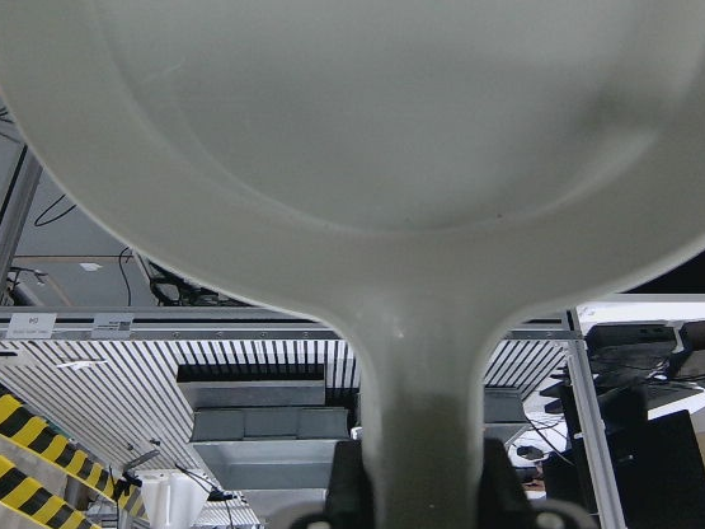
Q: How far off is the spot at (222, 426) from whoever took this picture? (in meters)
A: 1.33m
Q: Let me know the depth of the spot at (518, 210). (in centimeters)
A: 20cm
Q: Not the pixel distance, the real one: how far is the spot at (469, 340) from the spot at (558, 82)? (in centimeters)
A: 10cm
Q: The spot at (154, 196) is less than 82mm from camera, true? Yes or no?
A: No
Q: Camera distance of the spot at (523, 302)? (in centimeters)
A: 16cm
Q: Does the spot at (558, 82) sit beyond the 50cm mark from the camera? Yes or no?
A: No
